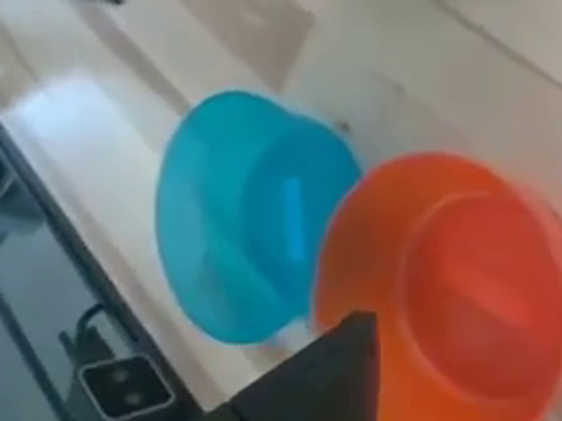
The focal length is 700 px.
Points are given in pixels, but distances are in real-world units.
Q: What's the spatial distance between the spot at pixel (511,398) and the spot at pixel (115,357)? Reply in plain English.
A: Straight-line distance, the spot at pixel (511,398) to the spot at pixel (115,357): 0.267 metres.
Q: Give the depth of the spot at pixel (465,268) relative to the camera. Reply in plain English.
A: From where the picture was taken, the spot at pixel (465,268) is about 0.293 metres away.
Q: Between the spot at pixel (301,80) and the spot at pixel (275,11), how far is it? Reply in plain English.
A: In the real scene, the spot at pixel (275,11) and the spot at pixel (301,80) are separated by 0.043 metres, point to point.
Q: what depth is the spot at pixel (115,357) at
Reply in plain English.
A: The camera sees the spot at pixel (115,357) at a depth of 0.462 metres.
Q: Would you say the spot at pixel (301,80) or the spot at pixel (31,279) is farther from the camera? Reply in plain English.
A: Of the pair the spot at pixel (301,80) and the spot at pixel (31,279), the one farther out is the spot at pixel (31,279).
Q: The spot at pixel (37,270) — depth? Reply in plain English.
A: The depth of the spot at pixel (37,270) is 2.413 metres.
